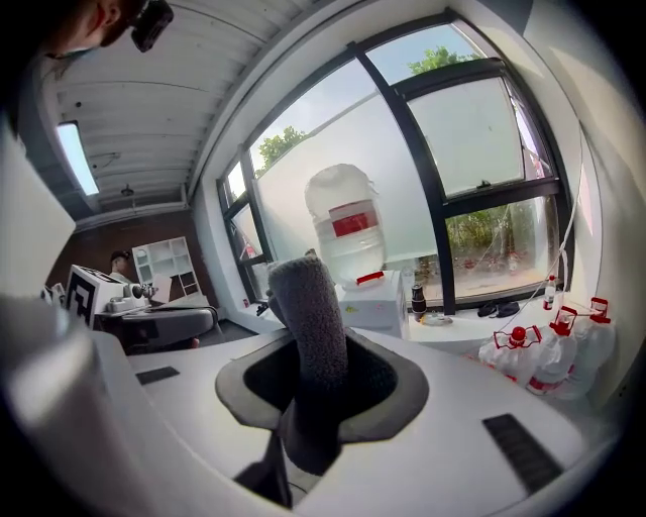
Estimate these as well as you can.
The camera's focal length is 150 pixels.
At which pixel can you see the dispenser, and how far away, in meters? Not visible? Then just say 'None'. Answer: (375,298), 0.489 m
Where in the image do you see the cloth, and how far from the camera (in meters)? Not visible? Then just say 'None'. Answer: (308,304), 0.077 m
